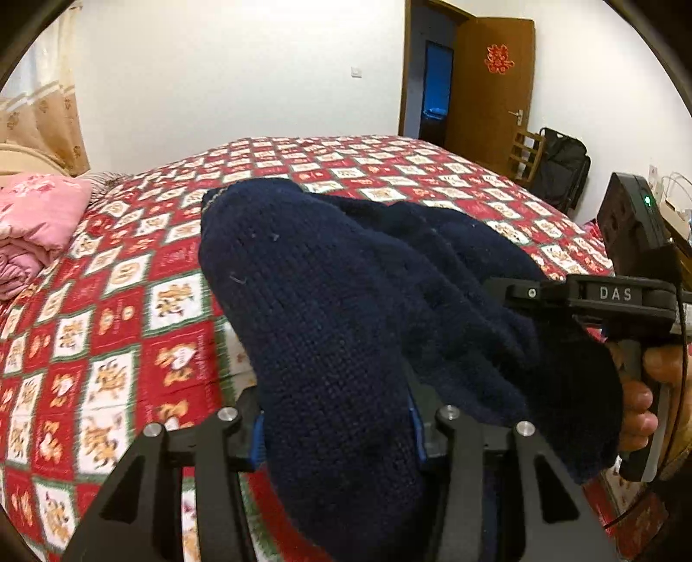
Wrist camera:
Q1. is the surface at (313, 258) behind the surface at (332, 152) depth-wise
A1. no

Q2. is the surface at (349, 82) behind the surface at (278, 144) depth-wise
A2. yes

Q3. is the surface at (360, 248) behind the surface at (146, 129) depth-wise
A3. no

